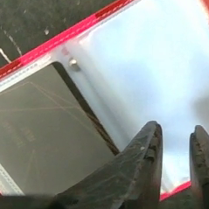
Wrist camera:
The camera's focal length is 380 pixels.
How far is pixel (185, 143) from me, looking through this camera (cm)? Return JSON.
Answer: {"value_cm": 19.5}
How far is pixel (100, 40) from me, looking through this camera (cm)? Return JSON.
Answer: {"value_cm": 18.4}
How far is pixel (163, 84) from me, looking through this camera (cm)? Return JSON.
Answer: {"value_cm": 18.5}
